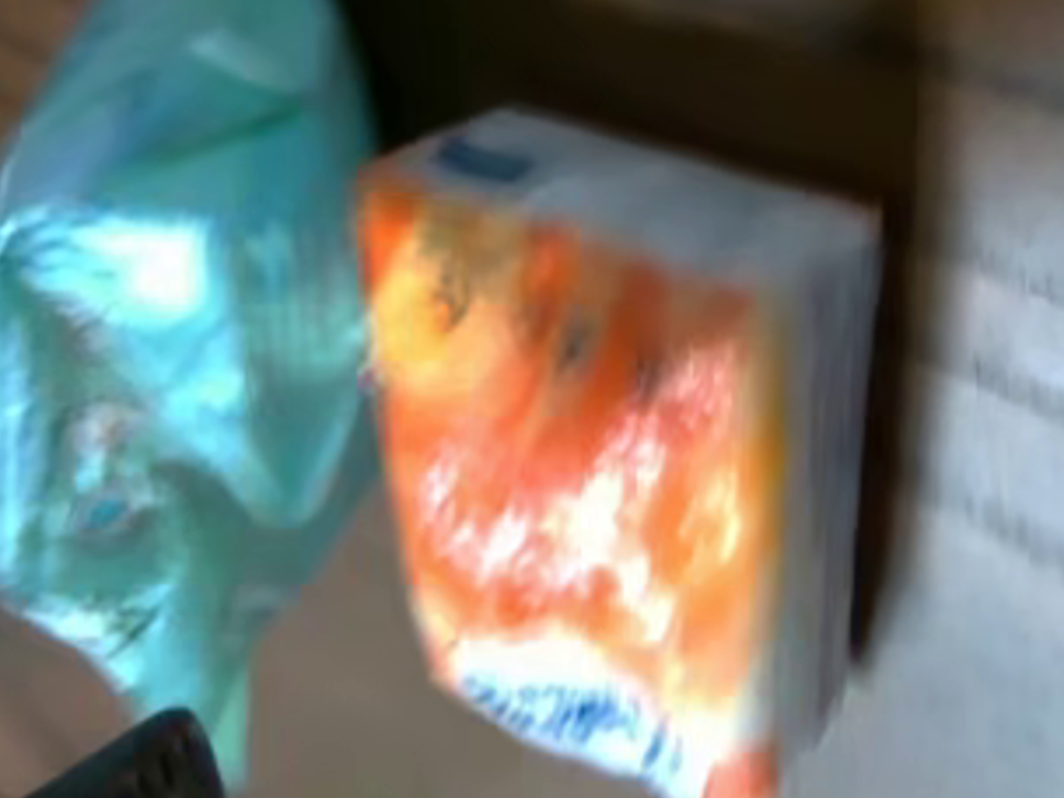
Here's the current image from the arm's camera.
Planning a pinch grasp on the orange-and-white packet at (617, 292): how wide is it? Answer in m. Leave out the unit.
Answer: 0.050
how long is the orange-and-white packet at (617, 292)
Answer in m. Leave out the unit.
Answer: 0.072
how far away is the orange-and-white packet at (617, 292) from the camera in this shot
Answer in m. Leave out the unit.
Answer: 0.103
